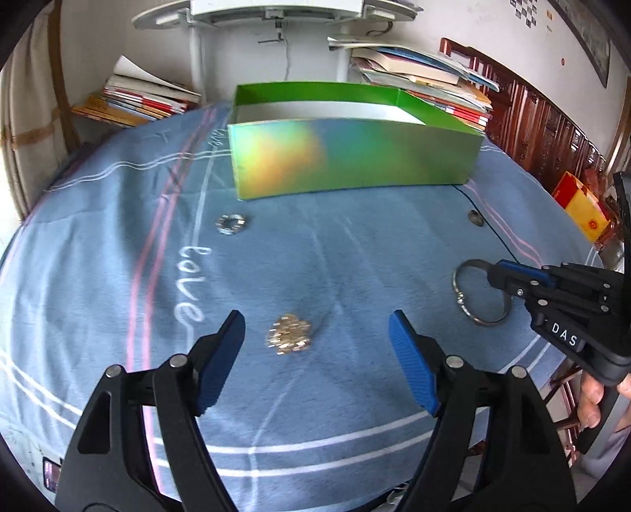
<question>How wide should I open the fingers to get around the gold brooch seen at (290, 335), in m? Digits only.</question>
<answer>0.024</answer>
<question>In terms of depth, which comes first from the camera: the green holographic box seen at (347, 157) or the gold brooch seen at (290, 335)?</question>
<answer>gold brooch</answer>
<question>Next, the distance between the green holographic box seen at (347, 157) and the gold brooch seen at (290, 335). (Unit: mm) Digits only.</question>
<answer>154</answer>
